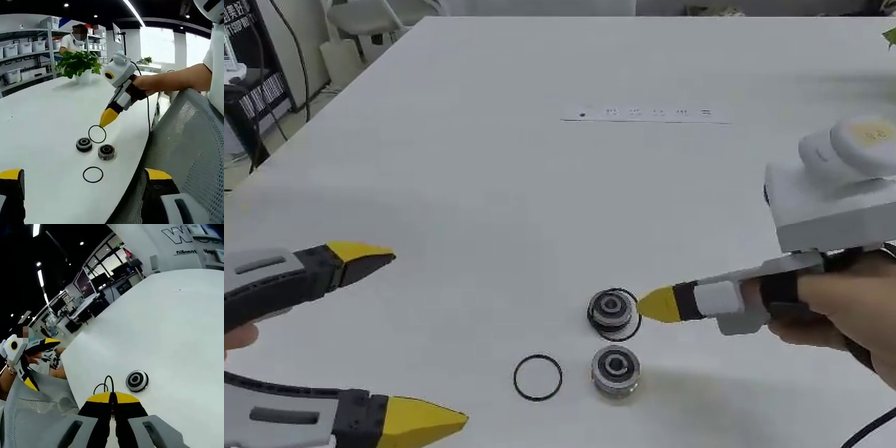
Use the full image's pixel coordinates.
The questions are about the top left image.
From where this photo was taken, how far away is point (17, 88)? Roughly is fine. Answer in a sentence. The distance between the camera and point (17, 88) comes out to 197 centimeters.
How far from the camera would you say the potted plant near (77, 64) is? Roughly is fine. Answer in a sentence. The scene depth at the potted plant near (77, 64) is 84 centimeters.
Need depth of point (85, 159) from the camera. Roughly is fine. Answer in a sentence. From the look of it, point (85, 159) is 27 centimeters from the camera.
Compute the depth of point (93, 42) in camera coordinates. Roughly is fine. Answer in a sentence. In this image, the depth of point (93, 42) is roughly 408 centimeters.
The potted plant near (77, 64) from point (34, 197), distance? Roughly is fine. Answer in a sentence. The direct distance between the potted plant near (77, 64) and point (34, 197) works out to 89 centimeters.
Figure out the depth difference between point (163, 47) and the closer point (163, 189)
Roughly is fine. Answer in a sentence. From the camera, point (163, 47) is more distant than point (163, 189) by 453 centimeters.
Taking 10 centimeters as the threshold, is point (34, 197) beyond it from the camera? yes
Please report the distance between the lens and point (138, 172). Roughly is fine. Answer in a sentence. Seen from the camera, point (138, 172) lies at a depth of 26 centimeters.
